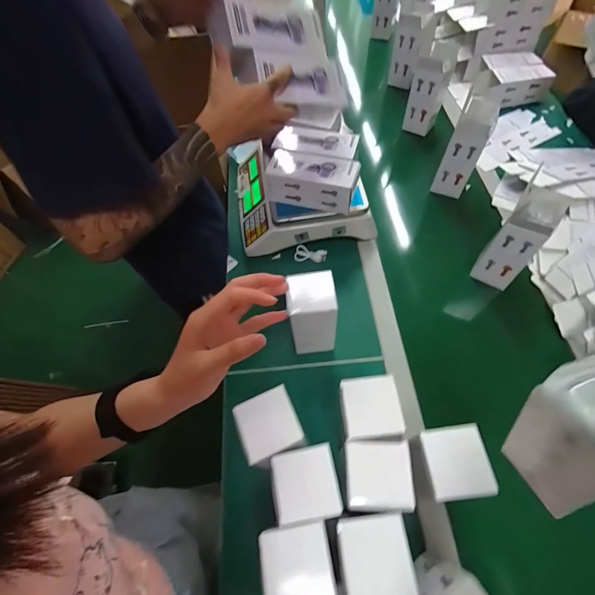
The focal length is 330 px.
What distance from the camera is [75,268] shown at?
164.2 cm

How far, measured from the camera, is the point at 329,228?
0.682 meters

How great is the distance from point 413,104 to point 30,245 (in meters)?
1.736

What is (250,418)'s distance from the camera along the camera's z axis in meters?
0.422

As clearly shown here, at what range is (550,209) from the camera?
1.833 feet

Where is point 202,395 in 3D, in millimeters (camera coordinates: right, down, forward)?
(-88, 91, 305)

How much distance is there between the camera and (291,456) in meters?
0.398

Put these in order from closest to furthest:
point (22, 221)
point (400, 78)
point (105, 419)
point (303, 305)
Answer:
point (105, 419) → point (303, 305) → point (400, 78) → point (22, 221)

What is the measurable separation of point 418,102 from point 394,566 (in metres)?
0.971

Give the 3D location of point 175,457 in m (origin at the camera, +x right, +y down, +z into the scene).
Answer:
(-0.254, 0.334, 0.690)

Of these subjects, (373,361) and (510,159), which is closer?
(373,361)

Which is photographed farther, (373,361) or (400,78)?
(400,78)

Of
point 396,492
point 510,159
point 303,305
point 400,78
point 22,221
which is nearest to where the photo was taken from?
point 396,492

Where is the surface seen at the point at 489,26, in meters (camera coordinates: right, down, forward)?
(0.541, -0.764, 0.931)

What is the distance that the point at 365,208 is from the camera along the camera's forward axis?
655mm

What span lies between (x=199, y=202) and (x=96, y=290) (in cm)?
138.6

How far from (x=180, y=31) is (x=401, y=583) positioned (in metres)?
0.854

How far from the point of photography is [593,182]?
71.4 cm

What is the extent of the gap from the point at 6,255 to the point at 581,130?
2.211m

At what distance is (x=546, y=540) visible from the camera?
1.831 feet

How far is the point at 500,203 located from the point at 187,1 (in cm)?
75.9

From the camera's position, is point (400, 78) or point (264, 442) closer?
point (264, 442)

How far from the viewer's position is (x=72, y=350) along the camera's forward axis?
5.262ft
